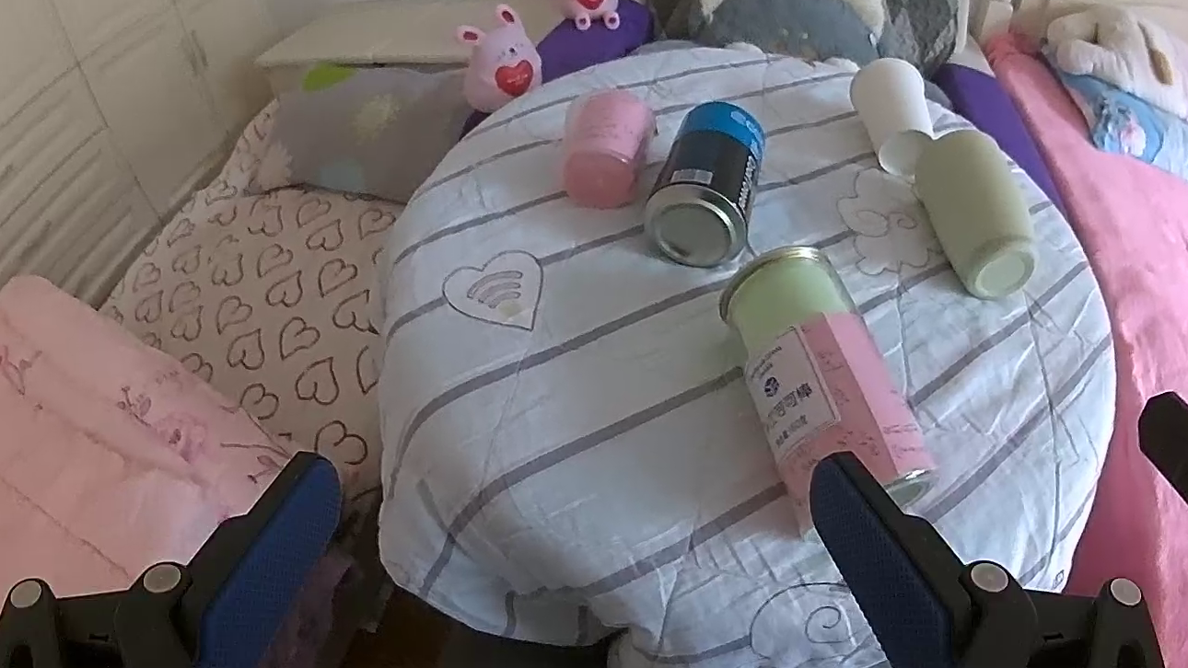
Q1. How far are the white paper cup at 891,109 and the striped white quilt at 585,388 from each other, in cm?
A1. ~32.9 centimeters

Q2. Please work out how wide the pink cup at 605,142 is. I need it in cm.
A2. ~5.8 centimeters

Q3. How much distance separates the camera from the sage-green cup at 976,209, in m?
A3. ~0.295 meters

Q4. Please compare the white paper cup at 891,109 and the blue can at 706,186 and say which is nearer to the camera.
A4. the blue can

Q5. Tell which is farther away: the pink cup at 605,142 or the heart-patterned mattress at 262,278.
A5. the heart-patterned mattress

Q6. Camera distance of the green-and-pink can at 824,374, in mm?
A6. ~221 millimeters

